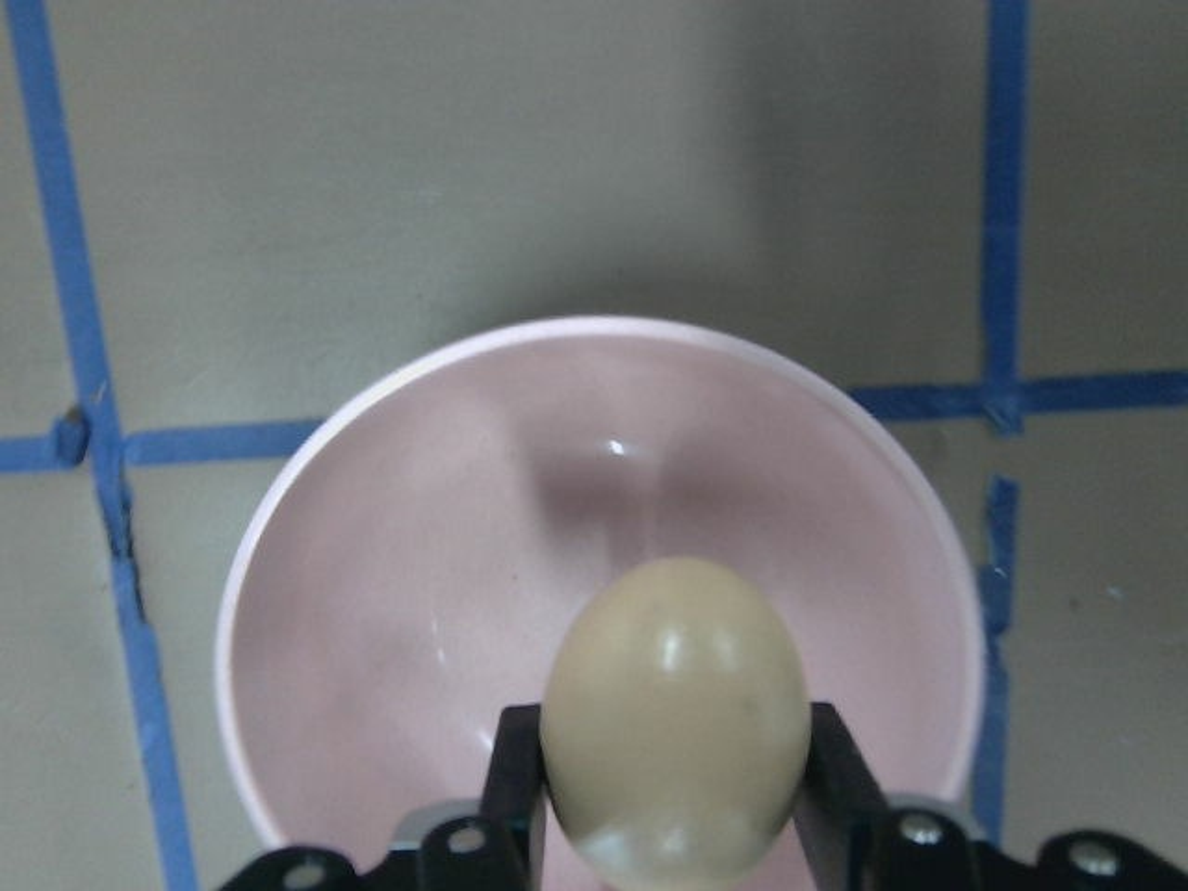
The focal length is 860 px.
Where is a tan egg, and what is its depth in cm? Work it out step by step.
Position in the image: (672, 713)
Opposite edges: (541, 723), (810, 723)
Span in the image = 810 - 541 = 269 px
Actual span ≈ 4.4 cm
Distance from the camera = focal length * actual span / span in the image = 860 * 4.4 / 269 = 14.1 cm
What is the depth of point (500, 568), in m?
0.23
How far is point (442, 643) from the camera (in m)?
0.23
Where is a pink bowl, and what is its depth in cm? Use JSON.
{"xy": [448, 557], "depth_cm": 21.9}
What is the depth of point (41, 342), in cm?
22.5
